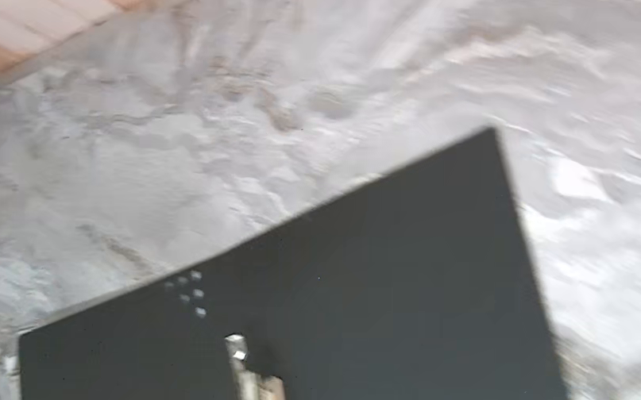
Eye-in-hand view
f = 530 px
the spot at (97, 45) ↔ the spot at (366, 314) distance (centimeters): 42.0
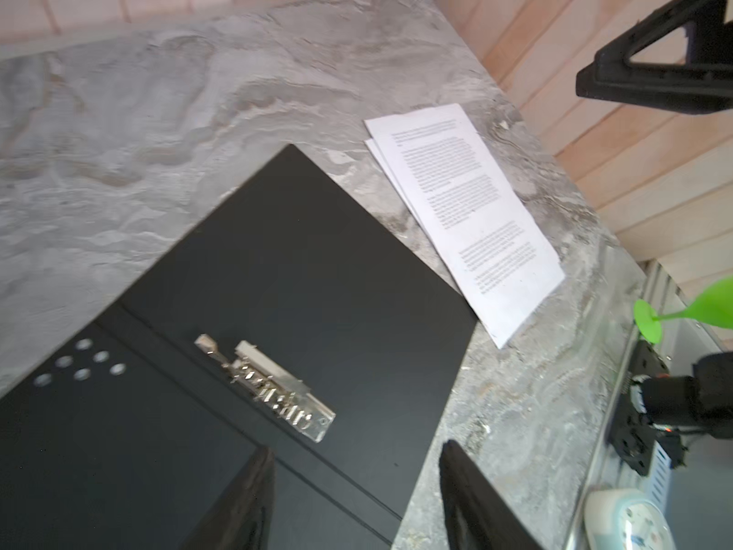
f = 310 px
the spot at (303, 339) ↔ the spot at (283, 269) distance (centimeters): 7.0
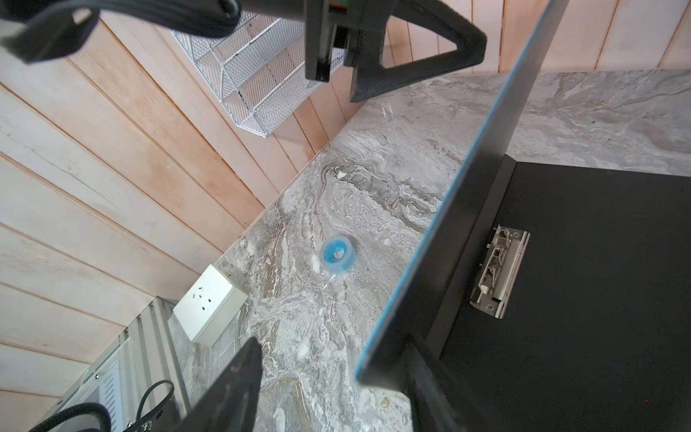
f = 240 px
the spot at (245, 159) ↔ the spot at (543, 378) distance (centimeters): 54.0
